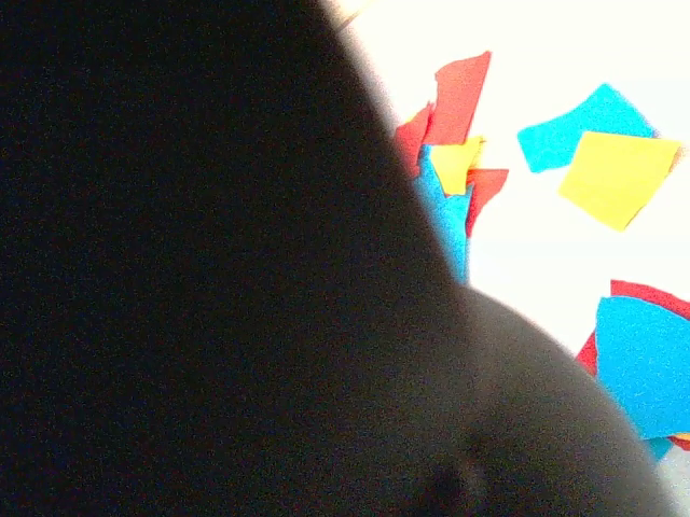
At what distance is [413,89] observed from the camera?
0.40 meters

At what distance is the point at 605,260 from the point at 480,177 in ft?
0.36

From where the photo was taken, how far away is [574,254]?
0.24 metres

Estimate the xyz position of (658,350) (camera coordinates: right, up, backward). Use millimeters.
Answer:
(146, -43, -194)

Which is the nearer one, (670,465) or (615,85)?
(670,465)

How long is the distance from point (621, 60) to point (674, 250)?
11.7cm

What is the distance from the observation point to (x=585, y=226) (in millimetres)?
238

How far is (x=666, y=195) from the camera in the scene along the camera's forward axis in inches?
8.23

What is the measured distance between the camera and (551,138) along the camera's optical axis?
26.7cm

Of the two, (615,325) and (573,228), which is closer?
(615,325)

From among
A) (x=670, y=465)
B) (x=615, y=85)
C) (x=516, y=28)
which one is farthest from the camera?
(x=516, y=28)

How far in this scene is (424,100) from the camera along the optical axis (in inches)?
14.88

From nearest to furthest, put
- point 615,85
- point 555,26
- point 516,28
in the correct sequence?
point 615,85
point 555,26
point 516,28

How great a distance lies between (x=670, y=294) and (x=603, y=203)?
0.196 feet

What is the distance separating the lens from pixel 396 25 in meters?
0.44

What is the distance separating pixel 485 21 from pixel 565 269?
0.22 meters

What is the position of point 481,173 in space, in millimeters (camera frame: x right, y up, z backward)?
(101, 62, -307)

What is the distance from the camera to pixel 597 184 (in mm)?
237

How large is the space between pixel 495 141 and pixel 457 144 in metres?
0.04

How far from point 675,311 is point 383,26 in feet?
1.32

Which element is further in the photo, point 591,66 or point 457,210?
point 457,210

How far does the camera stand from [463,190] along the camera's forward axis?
12.32 inches

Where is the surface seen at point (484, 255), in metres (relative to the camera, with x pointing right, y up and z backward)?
(0.097, 0.002, -0.290)
